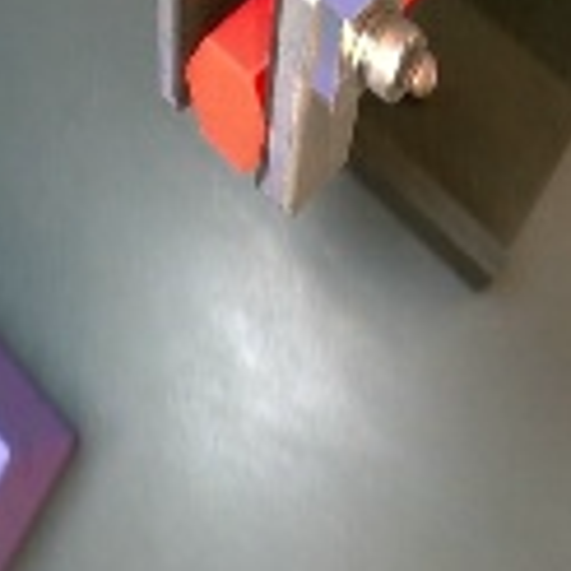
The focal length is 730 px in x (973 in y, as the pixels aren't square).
Tell me which of the surface at (239, 85) and the surface at (503, 327) is more distant from the lens. Answer: The surface at (503, 327).
Estimate the camera's range to the surface at (76, 136). Roughly is fine. Say it as you would aloud. Answer: Two hundred seventy-six millimetres.
So how far is the surface at (197, 271) from the surface at (239, 85)? Roughly is fine. Say it as you would aloud. Answer: One hundred twenty-nine millimetres.
How far into the scene is the surface at (178, 197), counting from the camera? Roughly is fine. Say it as you would aloud. Answer: Two hundred sixty-nine millimetres.
Please tell me the depth of the surface at (559, 53) as seen from the camera. Roughly is fine. Say it as you would aloud. Answer: Two hundred forty-one millimetres.
Need depth of the surface at (197, 271) from the camera. Roughly is fine. Say it as you would aloud. Answer: Two hundred sixty-six millimetres.
From the camera, how far is the surface at (499, 215)? Roughly is fine. Say it as you would aloud. Answer: Two hundred forty-four millimetres.
